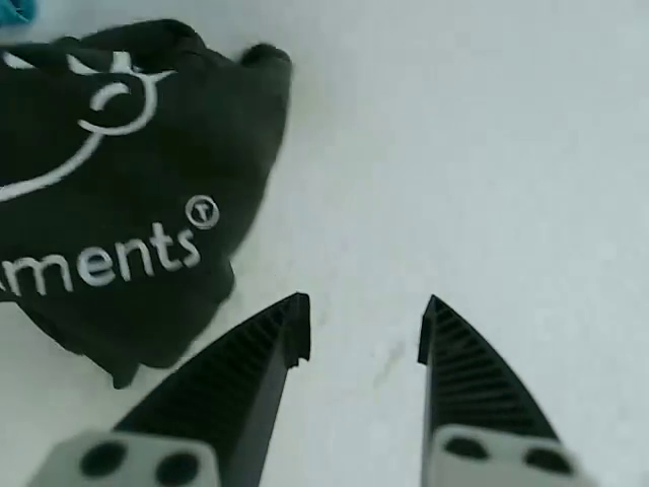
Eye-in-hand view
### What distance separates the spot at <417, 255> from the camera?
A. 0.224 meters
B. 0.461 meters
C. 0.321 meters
A

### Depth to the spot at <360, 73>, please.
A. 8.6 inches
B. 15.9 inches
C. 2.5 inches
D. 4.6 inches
A

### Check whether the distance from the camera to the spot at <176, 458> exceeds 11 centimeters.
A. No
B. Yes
A

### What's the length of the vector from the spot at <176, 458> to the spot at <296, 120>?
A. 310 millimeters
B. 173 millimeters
B

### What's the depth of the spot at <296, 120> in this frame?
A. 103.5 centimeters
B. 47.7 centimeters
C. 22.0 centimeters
C

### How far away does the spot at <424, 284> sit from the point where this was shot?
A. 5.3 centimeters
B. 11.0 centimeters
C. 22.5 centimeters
C

